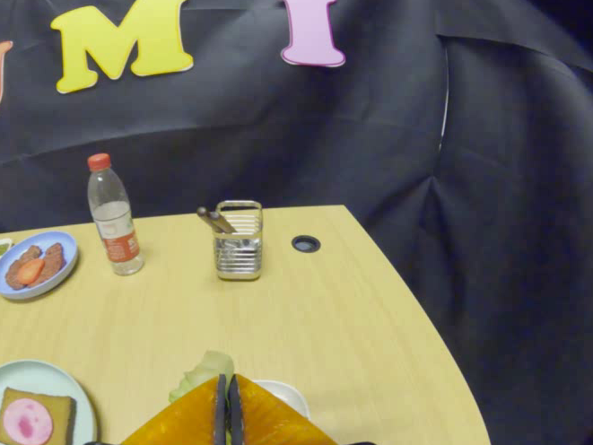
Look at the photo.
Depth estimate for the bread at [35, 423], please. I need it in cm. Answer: Approximately 13 centimeters.
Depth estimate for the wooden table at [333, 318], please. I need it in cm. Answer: Approximately 40 centimeters.
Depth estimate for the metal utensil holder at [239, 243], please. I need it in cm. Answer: Approximately 45 centimeters.
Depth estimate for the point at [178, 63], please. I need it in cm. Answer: Approximately 55 centimeters.
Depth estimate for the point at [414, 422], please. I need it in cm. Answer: Approximately 24 centimeters.
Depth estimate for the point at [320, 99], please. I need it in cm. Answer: Approximately 69 centimeters.
